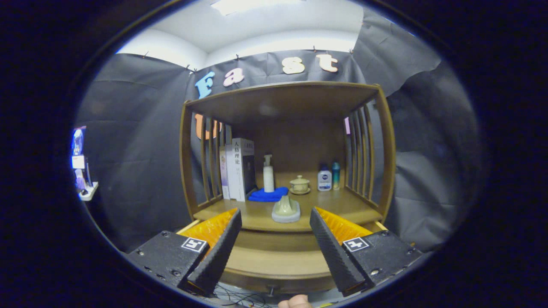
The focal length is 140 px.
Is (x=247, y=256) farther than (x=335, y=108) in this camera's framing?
No

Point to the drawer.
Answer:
[274, 260]

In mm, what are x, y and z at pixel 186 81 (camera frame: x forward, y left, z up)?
(1001, 984, 912)

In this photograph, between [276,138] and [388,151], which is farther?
[276,138]

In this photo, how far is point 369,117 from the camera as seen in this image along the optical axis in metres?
0.338

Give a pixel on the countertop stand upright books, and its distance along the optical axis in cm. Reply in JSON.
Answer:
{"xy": [239, 168], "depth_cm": 48.6}

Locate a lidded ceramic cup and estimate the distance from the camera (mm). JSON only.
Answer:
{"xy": [300, 184], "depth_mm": 534}

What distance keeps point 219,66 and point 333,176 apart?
4.976ft

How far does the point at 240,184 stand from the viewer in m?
0.487

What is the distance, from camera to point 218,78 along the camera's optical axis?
101.8 cm

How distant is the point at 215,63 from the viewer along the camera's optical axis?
1.080m

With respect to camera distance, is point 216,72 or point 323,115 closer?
point 323,115

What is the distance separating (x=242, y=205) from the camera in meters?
0.443

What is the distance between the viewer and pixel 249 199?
49.0cm

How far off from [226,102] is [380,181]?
3.270 feet

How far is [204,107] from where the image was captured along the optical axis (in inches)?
14.76

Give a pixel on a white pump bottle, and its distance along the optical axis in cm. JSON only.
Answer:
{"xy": [268, 173], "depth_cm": 58.5}

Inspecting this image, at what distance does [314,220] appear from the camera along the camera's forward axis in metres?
0.127

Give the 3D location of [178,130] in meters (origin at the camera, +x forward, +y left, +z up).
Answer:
(0.991, 0.905, 0.265)

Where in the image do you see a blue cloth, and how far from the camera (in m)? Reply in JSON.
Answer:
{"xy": [268, 195], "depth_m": 0.496}

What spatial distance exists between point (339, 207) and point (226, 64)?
1.560m

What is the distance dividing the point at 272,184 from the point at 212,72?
54.73 inches
